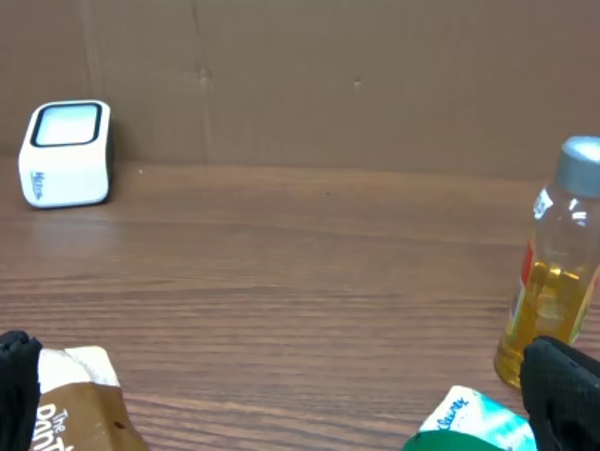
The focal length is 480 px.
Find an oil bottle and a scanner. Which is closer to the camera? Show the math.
Oil bottle: at (559, 261), depth: about 27.4 cm
Scanner: at (67, 152), depth: about 51.4 cm
Comparison: 27.4 < 51.4
Closer: oil bottle
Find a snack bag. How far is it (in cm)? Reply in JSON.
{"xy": [76, 399], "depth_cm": 27.7}
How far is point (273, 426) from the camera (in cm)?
28.5
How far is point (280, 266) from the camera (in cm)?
43.0
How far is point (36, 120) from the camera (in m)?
0.551
